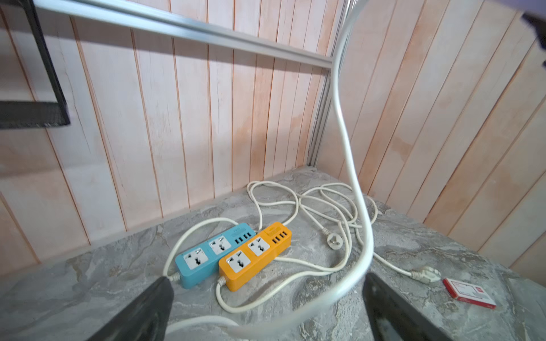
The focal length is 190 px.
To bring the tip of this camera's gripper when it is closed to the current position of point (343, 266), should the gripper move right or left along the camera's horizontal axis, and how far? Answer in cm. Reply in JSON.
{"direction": "right", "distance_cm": 16.0}

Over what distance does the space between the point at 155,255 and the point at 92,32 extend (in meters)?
0.368

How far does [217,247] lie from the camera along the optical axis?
0.372 metres

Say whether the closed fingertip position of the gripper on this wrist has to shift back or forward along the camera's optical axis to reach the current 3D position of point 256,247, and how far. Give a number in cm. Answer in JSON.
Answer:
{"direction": "forward", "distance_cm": 27.9}

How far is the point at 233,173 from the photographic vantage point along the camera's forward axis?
60.1 centimetres

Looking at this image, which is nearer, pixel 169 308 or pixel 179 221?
pixel 169 308

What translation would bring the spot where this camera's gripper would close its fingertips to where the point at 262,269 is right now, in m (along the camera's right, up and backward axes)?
(-0.010, -0.125, -0.283)

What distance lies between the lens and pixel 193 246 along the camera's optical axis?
403 millimetres

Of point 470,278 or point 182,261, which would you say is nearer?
point 182,261

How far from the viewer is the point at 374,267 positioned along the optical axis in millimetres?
419

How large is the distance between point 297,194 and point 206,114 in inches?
13.02

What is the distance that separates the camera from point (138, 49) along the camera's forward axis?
1.121ft

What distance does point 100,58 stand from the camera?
31.3 centimetres

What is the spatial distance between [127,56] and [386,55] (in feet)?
2.263

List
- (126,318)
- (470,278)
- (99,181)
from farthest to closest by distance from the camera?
(470,278) > (99,181) > (126,318)

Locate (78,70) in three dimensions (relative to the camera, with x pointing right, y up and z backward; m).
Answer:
(-0.298, 0.154, -0.300)

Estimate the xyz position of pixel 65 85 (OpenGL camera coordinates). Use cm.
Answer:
(-31.5, 13.0, -29.7)

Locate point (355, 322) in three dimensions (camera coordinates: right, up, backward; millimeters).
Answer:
(145, -232, -318)

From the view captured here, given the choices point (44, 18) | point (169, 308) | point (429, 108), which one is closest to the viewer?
point (169, 308)

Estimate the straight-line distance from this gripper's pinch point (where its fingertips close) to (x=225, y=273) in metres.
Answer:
0.267

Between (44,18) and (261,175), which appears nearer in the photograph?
(44,18)

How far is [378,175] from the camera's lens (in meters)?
0.694

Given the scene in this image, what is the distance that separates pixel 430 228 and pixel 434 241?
0.063 metres

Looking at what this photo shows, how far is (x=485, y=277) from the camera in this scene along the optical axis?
43.5cm

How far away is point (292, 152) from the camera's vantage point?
2.533 ft

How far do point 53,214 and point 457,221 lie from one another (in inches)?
38.58

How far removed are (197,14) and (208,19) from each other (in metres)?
0.023
